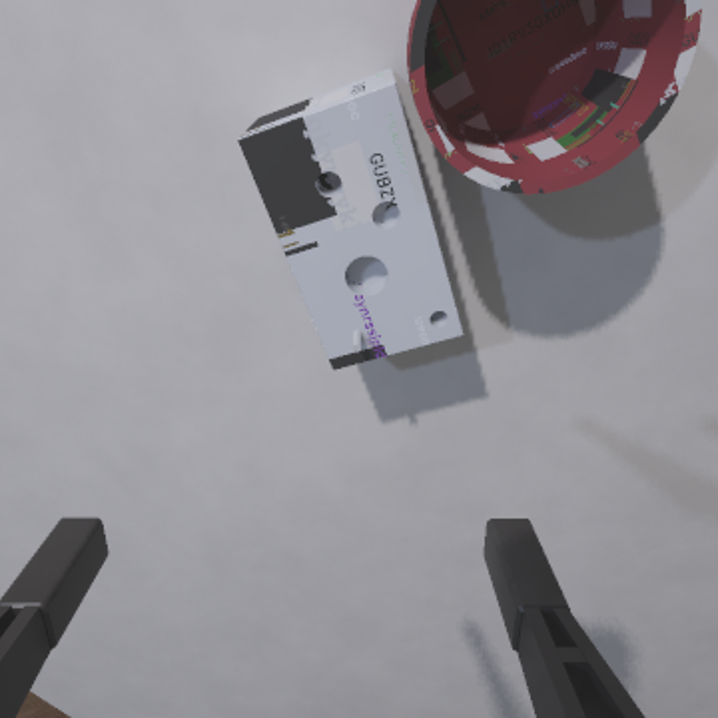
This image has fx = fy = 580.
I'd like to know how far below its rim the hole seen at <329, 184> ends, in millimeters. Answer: 13
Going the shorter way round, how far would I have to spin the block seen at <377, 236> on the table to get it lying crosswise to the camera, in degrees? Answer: 72
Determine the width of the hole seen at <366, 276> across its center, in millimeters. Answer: 21
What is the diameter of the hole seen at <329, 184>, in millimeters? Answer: 11
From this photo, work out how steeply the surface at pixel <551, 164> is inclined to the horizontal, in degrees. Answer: 89
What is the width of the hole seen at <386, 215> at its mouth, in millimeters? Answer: 13
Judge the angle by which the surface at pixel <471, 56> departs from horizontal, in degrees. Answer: 0
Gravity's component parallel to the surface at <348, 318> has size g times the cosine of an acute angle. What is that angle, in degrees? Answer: 90
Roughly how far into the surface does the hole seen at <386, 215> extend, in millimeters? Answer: 8
